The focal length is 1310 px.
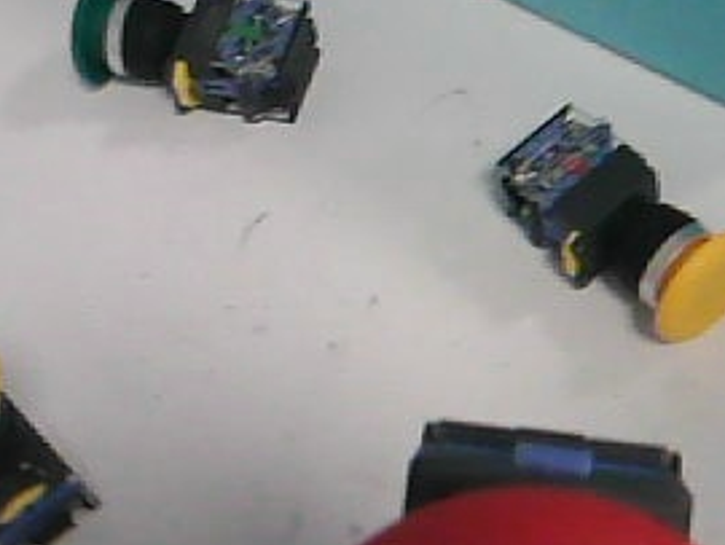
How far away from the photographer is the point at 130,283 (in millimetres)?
440

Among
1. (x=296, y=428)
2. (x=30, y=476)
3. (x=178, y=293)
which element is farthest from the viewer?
(x=178, y=293)

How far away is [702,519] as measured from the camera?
0.365m

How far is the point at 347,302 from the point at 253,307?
0.030 meters

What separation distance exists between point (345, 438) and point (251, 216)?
8.8cm

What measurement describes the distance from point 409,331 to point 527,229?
4.9cm

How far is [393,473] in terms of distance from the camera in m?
0.391

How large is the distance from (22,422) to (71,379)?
5.0cm

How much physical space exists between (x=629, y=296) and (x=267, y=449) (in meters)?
0.119

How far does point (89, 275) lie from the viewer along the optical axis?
17.49 inches

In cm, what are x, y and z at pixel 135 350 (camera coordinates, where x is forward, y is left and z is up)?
(42.8, 7.0, -2.4)

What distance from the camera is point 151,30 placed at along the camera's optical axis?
461 mm

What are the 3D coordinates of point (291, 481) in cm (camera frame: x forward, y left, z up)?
(39.6, 2.0, -6.1)

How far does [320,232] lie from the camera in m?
0.436

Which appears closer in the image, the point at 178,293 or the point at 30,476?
the point at 30,476

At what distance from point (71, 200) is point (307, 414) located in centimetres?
11.8

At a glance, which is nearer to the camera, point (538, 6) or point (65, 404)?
point (65, 404)

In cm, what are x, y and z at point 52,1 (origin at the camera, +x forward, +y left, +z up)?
(50.5, 11.2, 10.0)

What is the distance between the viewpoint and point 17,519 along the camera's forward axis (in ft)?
1.234

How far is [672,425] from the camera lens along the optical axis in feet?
1.249

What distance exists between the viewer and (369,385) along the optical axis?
406 mm

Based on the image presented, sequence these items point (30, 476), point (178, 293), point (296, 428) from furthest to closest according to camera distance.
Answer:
point (178, 293), point (296, 428), point (30, 476)

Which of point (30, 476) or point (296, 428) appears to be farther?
point (296, 428)
